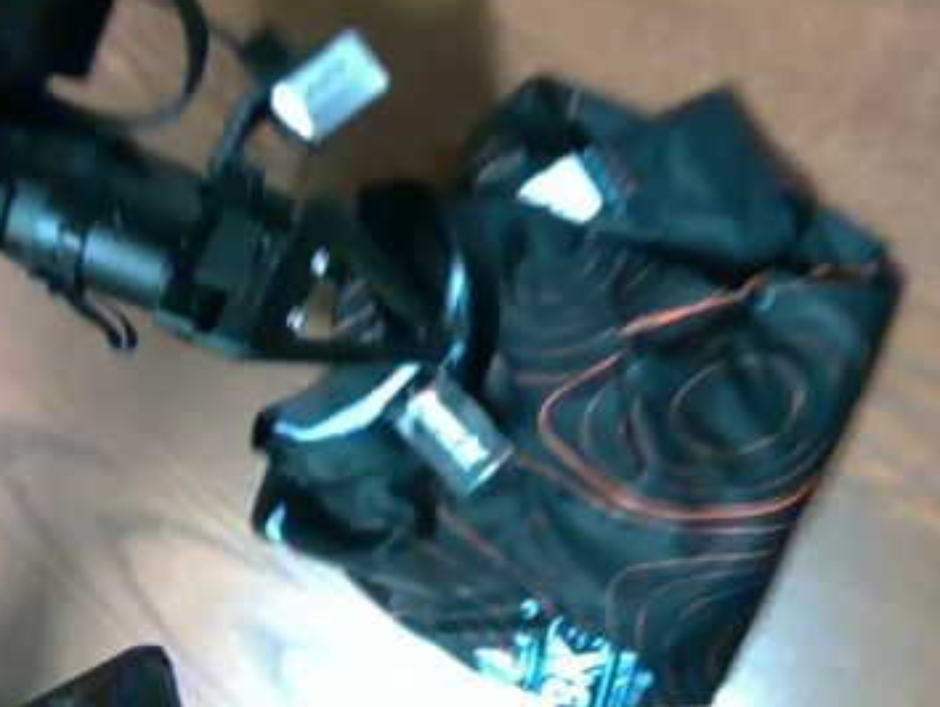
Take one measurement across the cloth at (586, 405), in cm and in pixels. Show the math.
Real size ≈ 24.8 cm
Edge pixels: (433, 640), (759, 142)
Size in the image = sqrt((759 - 433)^2 + (640 - 142)^2) = 595 px
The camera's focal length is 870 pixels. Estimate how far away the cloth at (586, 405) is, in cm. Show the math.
Depth = focal length * real size / size in the image = 870 * 24.8 / 595 = 36.3 cm
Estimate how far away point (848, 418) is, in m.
0.346
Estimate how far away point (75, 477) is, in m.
0.470
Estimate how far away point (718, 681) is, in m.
0.365
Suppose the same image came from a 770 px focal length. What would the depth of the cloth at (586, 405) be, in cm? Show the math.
Depth = focal length * real size / size in the image = 770 * 24.8 / 595 = 32.1 cm
